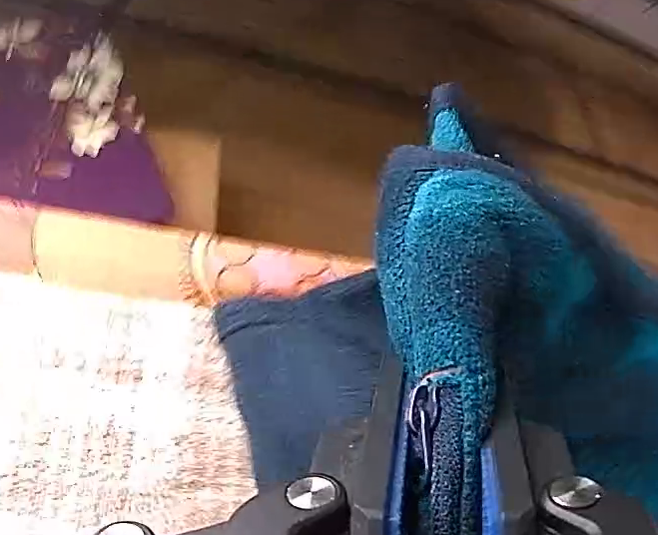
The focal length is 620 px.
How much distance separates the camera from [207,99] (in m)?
0.711

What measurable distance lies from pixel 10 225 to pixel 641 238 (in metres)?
0.878

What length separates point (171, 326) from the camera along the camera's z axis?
0.199 meters

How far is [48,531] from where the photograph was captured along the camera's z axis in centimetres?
15.3

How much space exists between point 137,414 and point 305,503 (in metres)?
0.114

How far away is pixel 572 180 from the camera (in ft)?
2.812

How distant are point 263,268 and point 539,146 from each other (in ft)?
2.468

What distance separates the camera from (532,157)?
0.853 m

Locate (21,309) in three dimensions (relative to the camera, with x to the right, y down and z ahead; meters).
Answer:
(-0.102, 0.015, 0.185)

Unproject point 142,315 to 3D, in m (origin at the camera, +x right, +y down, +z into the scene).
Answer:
(-0.062, 0.016, 0.197)

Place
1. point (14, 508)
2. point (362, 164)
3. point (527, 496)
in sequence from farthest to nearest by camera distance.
point (362, 164)
point (14, 508)
point (527, 496)

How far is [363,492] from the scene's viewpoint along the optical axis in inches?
3.30

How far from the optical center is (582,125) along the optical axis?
94.5cm

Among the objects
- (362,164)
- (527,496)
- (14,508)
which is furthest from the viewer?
(362,164)

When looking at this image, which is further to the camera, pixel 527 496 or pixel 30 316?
pixel 30 316

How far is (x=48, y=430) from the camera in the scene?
0.553ft

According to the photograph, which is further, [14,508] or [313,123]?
[313,123]

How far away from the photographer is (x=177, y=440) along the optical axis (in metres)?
0.180

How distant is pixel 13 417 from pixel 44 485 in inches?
0.89

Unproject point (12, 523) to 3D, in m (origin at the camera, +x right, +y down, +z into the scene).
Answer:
(-0.094, 0.074, 0.151)

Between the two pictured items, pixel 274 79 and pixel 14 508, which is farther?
pixel 274 79

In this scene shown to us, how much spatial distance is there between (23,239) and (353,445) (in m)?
0.157

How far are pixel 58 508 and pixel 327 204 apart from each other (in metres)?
0.561
